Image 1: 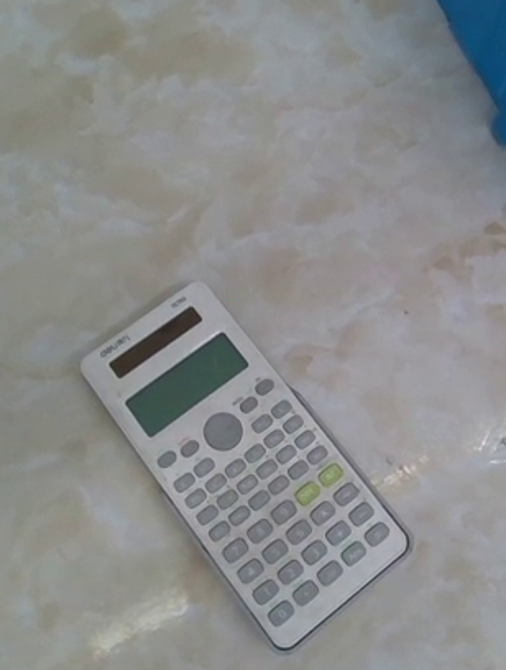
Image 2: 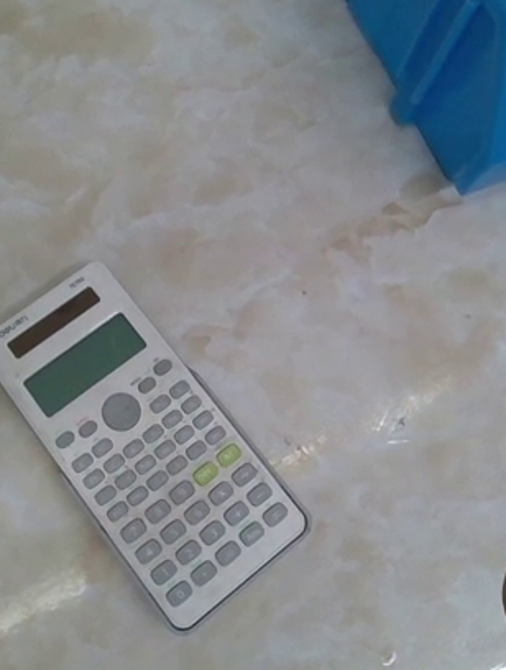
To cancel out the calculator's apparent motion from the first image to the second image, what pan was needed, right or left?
left
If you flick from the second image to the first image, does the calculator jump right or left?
right
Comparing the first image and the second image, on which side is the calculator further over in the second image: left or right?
left
